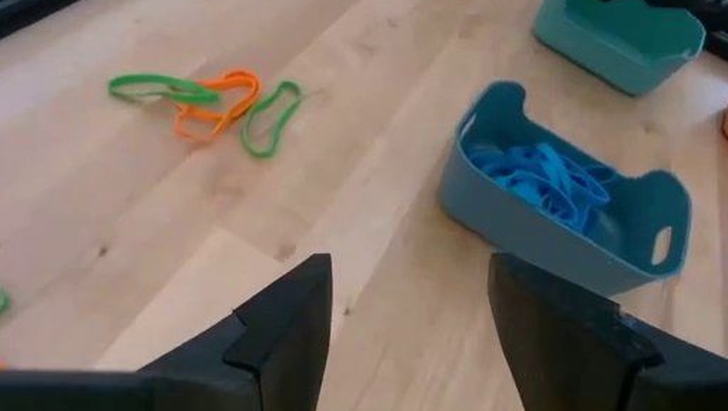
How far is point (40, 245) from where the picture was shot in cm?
24.7

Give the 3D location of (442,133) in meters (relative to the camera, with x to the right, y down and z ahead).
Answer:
(0.062, -0.057, 0.368)

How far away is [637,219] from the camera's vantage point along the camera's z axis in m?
0.329

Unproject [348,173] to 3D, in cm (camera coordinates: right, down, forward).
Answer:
(-1.1, -2.2, 32.3)

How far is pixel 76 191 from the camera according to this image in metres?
0.269

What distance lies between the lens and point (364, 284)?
0.279 metres

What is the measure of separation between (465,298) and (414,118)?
0.153 metres

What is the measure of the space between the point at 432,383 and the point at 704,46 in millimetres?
570

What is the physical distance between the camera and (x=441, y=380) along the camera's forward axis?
10.10 inches

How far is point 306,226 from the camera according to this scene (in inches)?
11.49

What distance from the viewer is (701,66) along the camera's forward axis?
0.537 meters

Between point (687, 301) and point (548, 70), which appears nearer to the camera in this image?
point (687, 301)

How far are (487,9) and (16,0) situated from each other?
1.369 feet

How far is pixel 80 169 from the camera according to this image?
0.277m

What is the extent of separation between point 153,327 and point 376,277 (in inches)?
4.94

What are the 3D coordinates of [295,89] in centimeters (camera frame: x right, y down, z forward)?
(-5.3, -8.9, 35.7)

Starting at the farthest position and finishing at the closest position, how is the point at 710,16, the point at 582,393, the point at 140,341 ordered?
the point at 710,16, the point at 140,341, the point at 582,393

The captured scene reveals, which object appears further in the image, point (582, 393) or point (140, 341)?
point (140, 341)

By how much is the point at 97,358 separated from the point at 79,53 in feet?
0.725

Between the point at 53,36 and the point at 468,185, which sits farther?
the point at 53,36

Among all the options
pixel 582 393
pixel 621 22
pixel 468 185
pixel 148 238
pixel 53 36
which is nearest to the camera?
pixel 582 393

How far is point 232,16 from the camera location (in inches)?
15.28

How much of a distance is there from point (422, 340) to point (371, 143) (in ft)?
0.484
